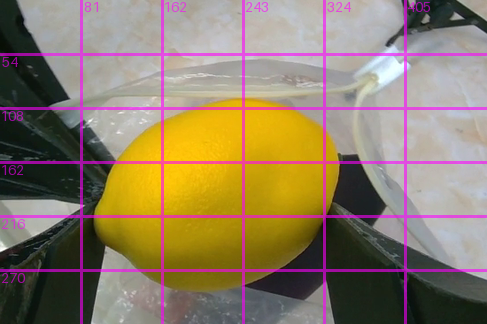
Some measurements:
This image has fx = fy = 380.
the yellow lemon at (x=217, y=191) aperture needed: 69 mm
